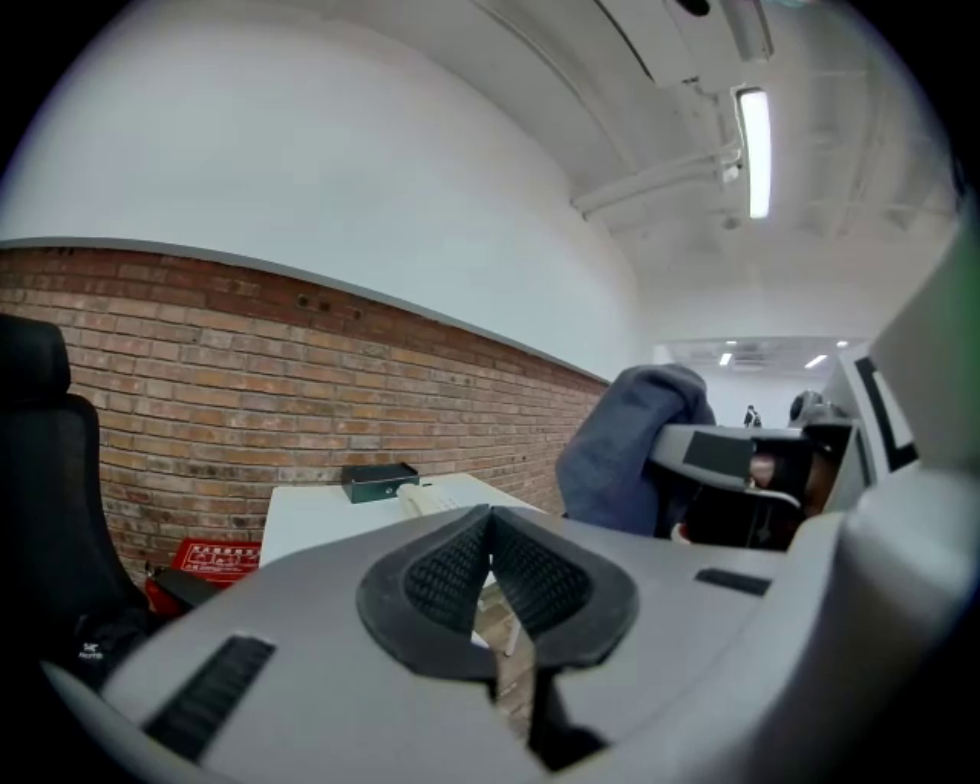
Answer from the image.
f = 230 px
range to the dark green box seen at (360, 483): 25.3 in
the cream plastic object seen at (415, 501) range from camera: 22.6 in
